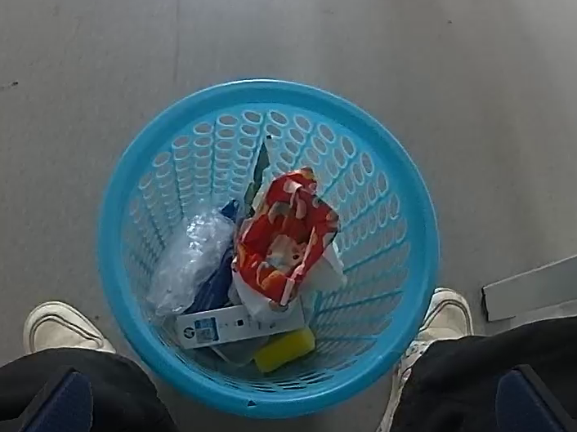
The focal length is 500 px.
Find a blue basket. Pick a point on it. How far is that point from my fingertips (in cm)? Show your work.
Where the fingertips would meet: pixel (291, 364), depth ≈ 13.1 cm
Blue basket: pixel (193, 157), depth ≈ 42.5 cm
Ahead = object depth − fingertip depth = 42.5 − 13.1 = 29.4 cm
Right of the fingertips ≈ -8.5 cm
Down from the fingertips ≈ -10.0 cm
Total distance = √(ahead² + right² + down²) = √(29.4² + (-8.5)² + (-10.0)²) = 32.2 cm
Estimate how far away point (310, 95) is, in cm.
39.5
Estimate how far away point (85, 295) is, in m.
0.539
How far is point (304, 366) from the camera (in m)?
0.422
